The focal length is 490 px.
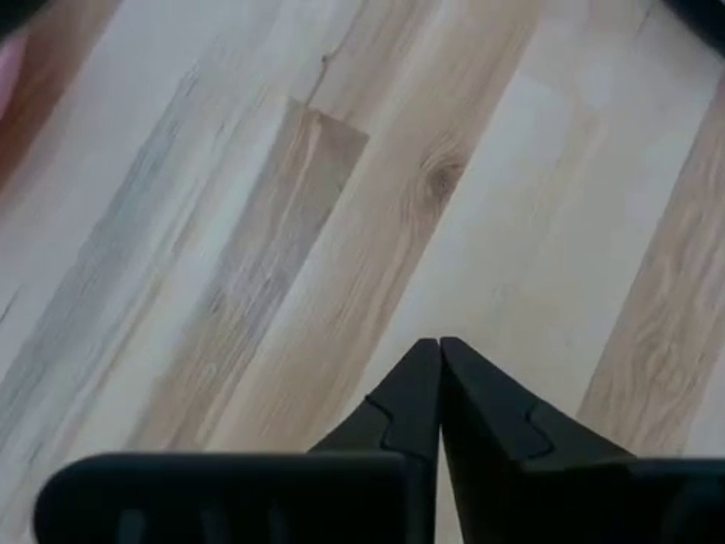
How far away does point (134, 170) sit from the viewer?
221 millimetres

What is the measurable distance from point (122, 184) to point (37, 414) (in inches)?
3.98

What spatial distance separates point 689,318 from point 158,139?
24.6 cm

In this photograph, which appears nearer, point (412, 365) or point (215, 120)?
point (412, 365)

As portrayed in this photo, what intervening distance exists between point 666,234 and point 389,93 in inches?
5.49

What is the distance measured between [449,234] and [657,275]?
0.094 m

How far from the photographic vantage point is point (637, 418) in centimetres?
20.1

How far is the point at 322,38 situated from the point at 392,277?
0.373ft

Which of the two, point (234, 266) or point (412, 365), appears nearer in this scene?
point (412, 365)

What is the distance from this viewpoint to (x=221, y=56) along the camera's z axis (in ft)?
0.742

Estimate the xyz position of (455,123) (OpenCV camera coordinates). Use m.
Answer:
(0.042, -0.067, 0.219)

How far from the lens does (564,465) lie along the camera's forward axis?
0.174 ft

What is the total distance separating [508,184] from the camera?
21.5 centimetres

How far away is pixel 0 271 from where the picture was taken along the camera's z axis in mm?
217

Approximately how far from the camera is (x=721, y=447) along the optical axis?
198 mm

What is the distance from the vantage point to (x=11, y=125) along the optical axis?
8.85 inches

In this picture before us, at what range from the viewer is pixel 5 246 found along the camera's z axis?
21.8 cm

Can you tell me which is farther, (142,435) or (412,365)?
(142,435)

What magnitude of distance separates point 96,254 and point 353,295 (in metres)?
0.111

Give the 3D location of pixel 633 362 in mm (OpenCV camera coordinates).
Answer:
(117, 39, 204)

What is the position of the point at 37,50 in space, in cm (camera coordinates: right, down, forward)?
(-14.4, -9.8, 22.9)
